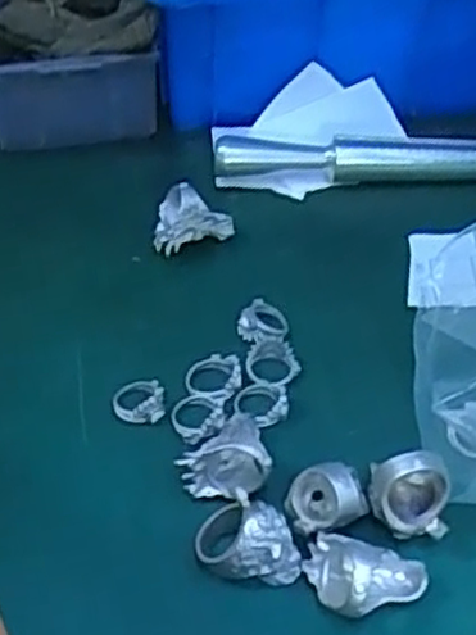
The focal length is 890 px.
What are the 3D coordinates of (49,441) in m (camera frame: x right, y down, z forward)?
(-0.077, 0.051, 0.354)

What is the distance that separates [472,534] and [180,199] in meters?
0.200

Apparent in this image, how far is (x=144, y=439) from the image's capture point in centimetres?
35.5

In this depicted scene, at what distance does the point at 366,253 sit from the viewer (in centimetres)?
44.5

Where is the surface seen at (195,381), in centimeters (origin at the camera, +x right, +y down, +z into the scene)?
(-1.8, 2.7, 37.4)

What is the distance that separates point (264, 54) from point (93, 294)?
0.163 meters

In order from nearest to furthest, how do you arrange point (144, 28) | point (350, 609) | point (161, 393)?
point (350, 609) < point (161, 393) < point (144, 28)

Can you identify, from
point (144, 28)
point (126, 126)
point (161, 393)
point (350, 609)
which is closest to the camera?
point (350, 609)

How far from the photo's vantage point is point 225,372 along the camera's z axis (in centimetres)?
37.5

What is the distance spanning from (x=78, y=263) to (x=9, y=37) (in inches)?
6.74

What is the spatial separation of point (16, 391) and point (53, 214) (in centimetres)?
12.7

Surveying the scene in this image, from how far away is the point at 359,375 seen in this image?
0.383 m

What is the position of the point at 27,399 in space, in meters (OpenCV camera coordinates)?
(-0.090, 0.035, 0.370)

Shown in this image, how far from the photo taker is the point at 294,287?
421 millimetres

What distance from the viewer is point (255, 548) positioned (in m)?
0.297

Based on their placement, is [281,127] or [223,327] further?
[281,127]

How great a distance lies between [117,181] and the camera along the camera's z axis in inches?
19.03

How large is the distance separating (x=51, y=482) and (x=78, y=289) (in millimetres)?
113

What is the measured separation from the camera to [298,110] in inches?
19.59

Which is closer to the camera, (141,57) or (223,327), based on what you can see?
(223,327)

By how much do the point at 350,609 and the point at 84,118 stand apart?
0.322 m

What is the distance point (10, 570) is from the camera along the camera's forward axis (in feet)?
1.002

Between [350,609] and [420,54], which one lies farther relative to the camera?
[420,54]
